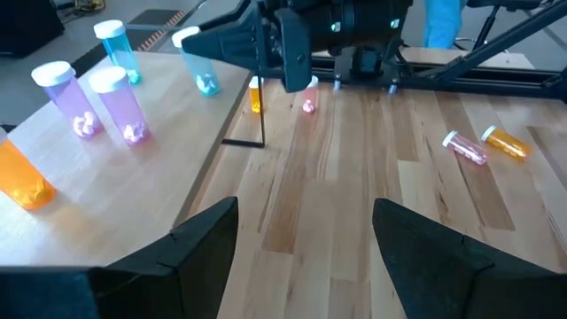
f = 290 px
After a vertical cut through the gripper's center, which piece, left or right, should I keep to hold on to the white ribbed cap @ (109, 79)?

Left

Swinging the camera to the right, is the white ribbed cap @ (109, 79) lost from view earlier or later than the middle of the current shot?

Earlier

